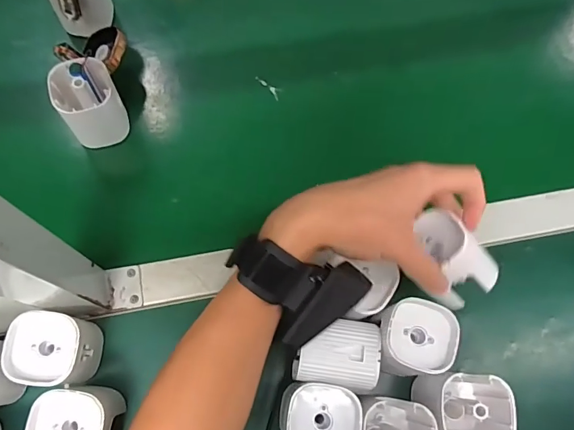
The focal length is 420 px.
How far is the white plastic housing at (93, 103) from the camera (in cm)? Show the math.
Opposite edges: (67, 60), (107, 147)
Real size ≈ 9.2 cm
Apparent size = √((107 - 67)² + (147 - 60)²) = 96 px
Distance from the camera = focal length · real size / apparent size = 420 · 9.2 / 96 = 40.2 cm
